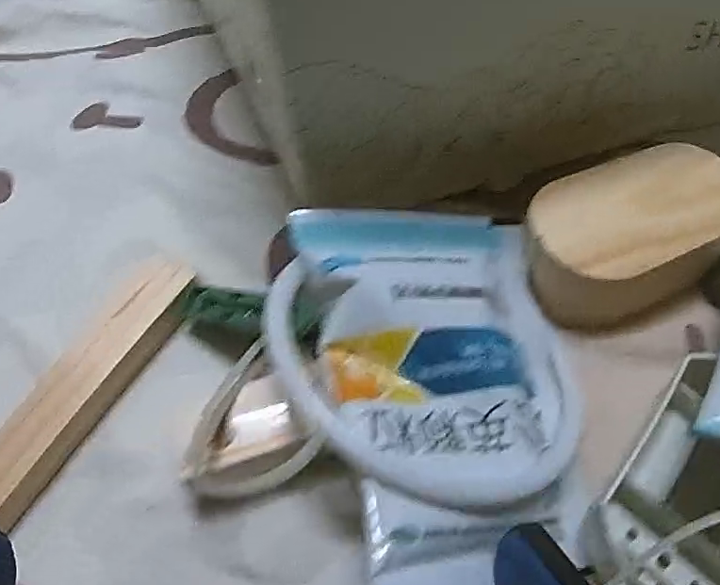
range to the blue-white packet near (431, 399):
5 in
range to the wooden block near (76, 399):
6 in
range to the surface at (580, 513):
5 in
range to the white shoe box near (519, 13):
5 in
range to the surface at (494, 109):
7 in
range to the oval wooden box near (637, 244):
6 in
